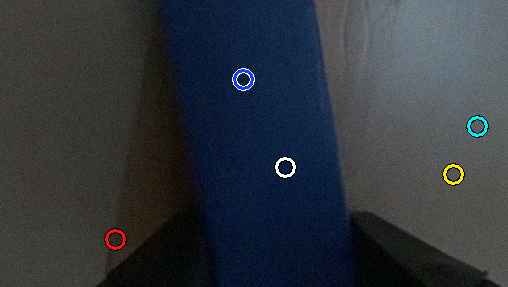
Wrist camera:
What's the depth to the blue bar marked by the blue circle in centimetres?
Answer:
9.1
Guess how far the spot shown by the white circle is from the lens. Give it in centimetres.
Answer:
9.4
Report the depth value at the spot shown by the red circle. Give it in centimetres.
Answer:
10.9
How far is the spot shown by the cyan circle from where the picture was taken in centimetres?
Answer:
10.9
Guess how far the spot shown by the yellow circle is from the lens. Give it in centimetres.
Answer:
11.0
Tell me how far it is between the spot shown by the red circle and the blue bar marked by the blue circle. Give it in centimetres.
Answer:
4.2
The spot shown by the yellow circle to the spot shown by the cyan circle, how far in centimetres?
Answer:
1.0
